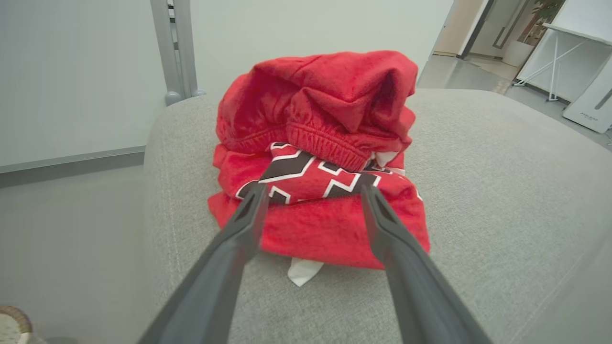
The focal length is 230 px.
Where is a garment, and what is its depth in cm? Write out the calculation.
Pixel: (315, 120)
Endpoints: (307, 57), (321, 261)
Size in the image = sqrt((321 - 307)**2 + (261 - 57)**2) = 204 px
Actual size ~ 12.9 cm
Depth = focal length * actual size / size in the image = 230 * 12.9 / 204 = 14.5 cm
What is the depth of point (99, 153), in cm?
63.3
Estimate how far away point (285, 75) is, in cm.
15.7
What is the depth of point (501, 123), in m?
0.492
